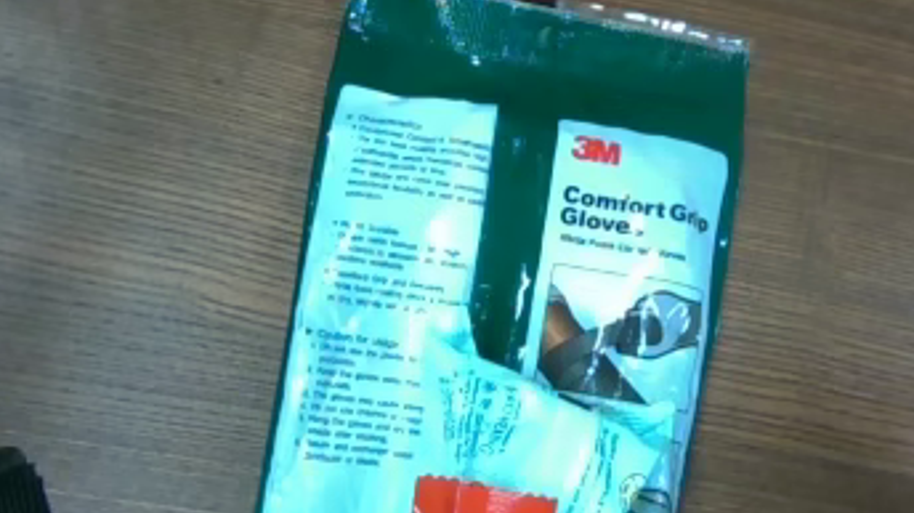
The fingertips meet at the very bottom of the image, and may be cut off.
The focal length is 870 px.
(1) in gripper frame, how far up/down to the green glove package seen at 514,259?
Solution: down by 0.064 m
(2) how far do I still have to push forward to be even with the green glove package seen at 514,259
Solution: 0.159 m
